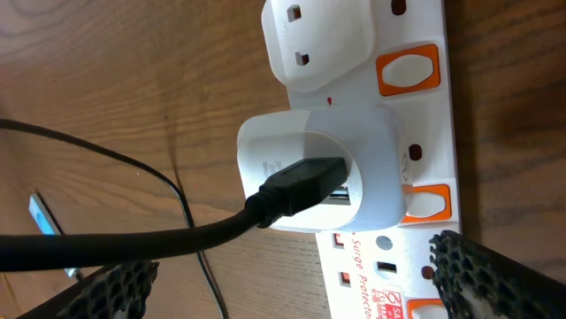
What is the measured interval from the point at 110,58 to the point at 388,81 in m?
0.24

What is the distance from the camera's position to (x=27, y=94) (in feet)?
1.23

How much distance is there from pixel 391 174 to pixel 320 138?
0.081 feet

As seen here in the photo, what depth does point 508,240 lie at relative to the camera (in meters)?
0.13

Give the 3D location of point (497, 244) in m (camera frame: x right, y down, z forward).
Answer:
(0.098, 0.039, 0.129)

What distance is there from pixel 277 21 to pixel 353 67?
3.9cm

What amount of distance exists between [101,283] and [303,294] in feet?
0.52

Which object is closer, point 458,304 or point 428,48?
point 458,304

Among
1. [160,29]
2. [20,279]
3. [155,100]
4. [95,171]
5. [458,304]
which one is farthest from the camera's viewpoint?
[20,279]

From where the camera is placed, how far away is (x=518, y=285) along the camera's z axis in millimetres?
61

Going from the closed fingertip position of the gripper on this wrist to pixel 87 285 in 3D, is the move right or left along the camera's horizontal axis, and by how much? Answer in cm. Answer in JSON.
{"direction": "left", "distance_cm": 4.7}

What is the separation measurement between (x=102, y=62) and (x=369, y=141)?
266mm

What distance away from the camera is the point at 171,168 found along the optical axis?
24.7 cm

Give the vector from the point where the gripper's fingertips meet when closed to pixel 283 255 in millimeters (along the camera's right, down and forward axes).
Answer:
(3, 34, 109)

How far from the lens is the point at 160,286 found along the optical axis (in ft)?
1.06

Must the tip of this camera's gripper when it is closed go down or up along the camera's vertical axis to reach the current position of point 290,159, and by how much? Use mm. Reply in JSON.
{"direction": "up", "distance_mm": 34}

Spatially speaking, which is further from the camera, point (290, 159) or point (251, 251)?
point (251, 251)

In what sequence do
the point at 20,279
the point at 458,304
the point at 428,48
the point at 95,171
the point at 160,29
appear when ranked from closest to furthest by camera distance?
the point at 458,304, the point at 428,48, the point at 160,29, the point at 95,171, the point at 20,279

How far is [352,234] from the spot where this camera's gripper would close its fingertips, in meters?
0.06

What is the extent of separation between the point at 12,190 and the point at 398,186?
0.72 m

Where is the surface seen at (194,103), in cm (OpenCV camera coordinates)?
(-6.3, -4.0, 20.9)

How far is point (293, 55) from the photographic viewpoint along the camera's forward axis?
0.12m

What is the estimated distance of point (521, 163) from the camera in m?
0.12

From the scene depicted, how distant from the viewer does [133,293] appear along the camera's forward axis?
8.6cm

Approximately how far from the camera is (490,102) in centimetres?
11.4

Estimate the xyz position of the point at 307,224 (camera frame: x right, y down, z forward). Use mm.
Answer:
(10, 25, 109)

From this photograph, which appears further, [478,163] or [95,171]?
[95,171]
